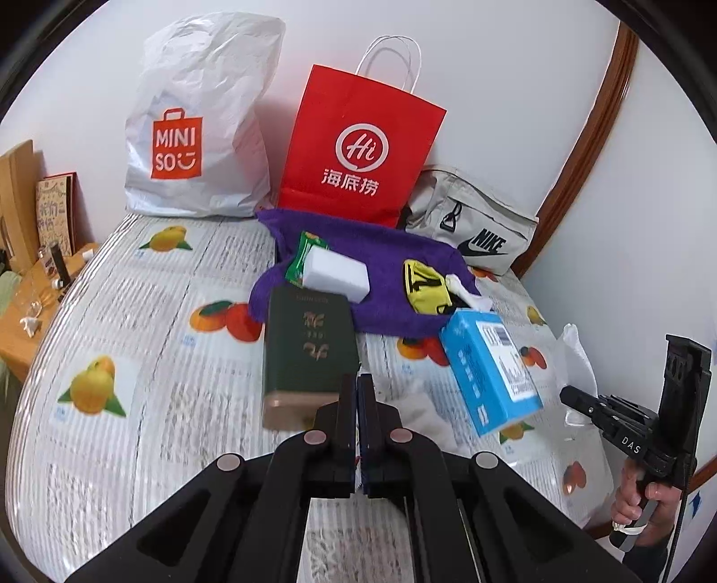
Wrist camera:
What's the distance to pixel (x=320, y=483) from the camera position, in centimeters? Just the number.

6.5

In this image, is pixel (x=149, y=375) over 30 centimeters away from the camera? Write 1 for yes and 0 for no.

0

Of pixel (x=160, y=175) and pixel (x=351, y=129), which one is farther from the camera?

pixel (x=351, y=129)

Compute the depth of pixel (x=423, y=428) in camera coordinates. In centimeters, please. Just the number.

22.6

